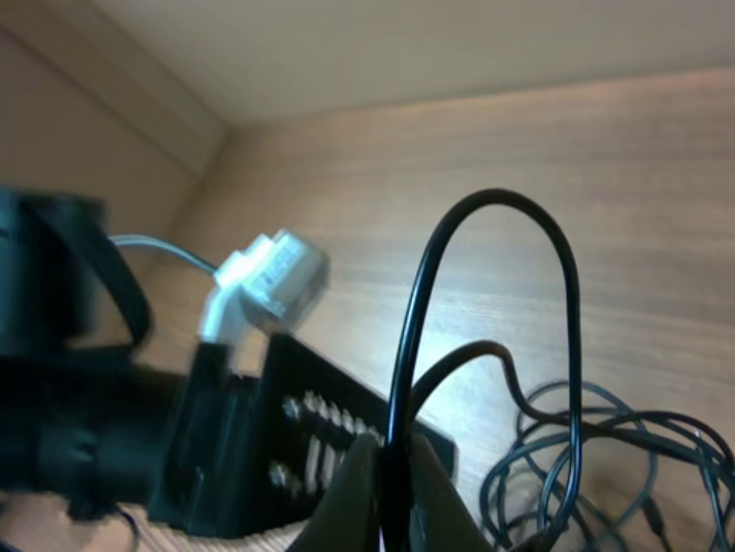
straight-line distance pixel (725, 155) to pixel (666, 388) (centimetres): 19
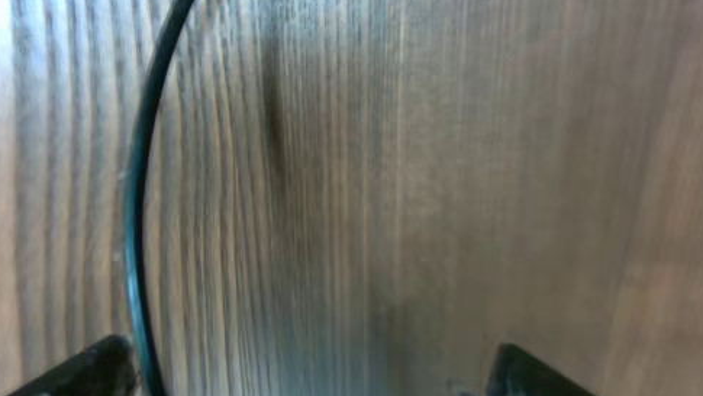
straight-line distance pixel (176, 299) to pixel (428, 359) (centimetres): 8
